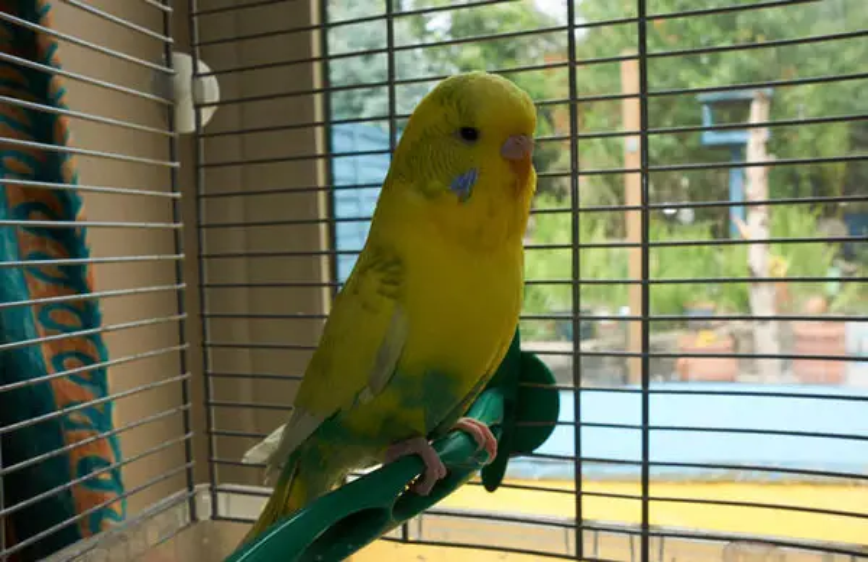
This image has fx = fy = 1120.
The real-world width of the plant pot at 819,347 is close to 0.26 m.
